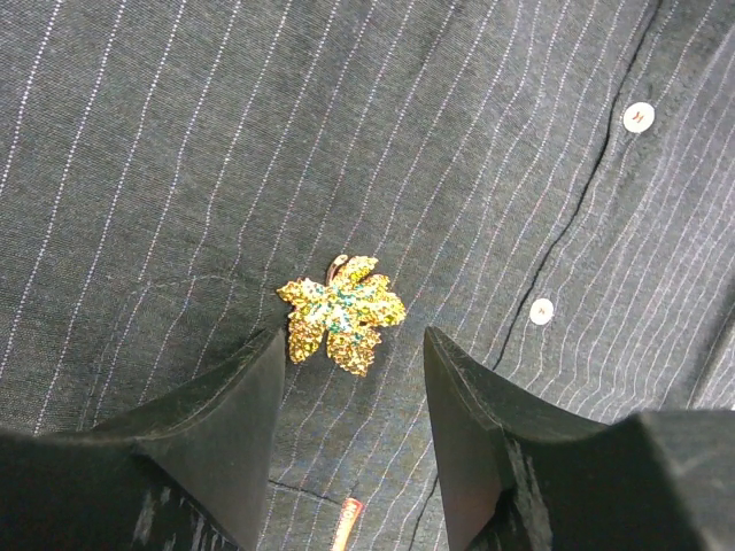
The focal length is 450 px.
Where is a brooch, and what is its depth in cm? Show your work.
Position in the image: (353, 303)
Edges: (288, 348), (393, 294)
Size in the image = √((393 − 288)² + (348 − 294)²) = 118 px
Actual size ≈ 4.2 cm
Distance from the camera = focal length × actual size ÷ size in the image = 450 × 4.2 ÷ 118 = 16.0 cm
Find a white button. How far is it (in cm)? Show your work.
Position in the image: (639, 115)
Edges: (639, 102), (639, 132)
Size in the image = 132 − 102 = 30 px
Actual size ≈ 1.2 cm
Distance from the camera = focal length × actual size ÷ size in the image = 450 × 1.2 ÷ 30 = 18.0 cm
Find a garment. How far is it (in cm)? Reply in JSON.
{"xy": [200, 149], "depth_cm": 12.4}
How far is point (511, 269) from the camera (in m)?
0.185
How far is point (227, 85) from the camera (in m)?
0.122
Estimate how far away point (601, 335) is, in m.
0.225
